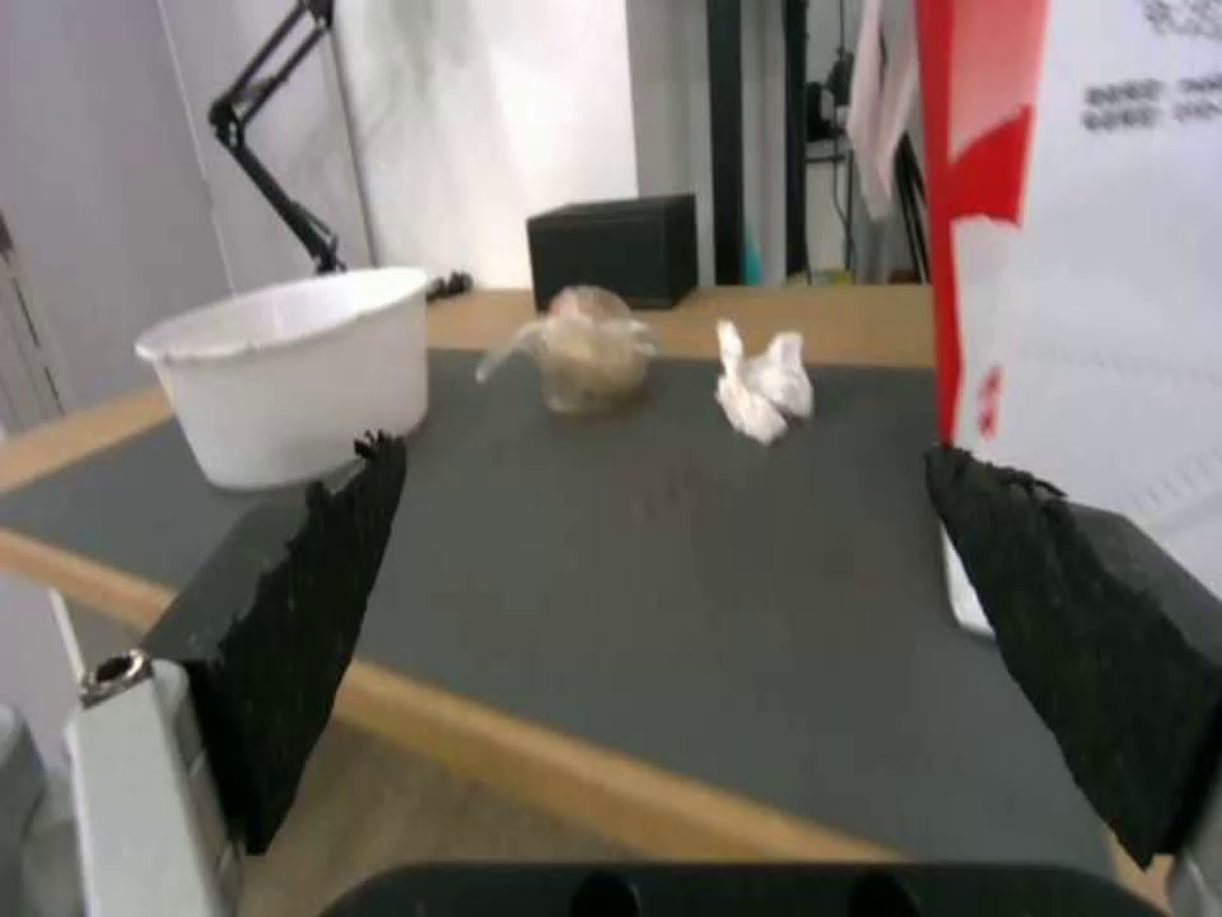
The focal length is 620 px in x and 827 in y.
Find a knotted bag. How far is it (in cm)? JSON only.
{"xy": [587, 352], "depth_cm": 49.1}
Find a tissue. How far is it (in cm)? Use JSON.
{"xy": [761, 375], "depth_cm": 47.6}
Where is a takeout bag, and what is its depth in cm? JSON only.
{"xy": [1095, 256], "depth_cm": 21.7}
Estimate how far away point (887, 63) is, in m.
0.322
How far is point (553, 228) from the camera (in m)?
0.818
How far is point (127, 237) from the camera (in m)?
1.114
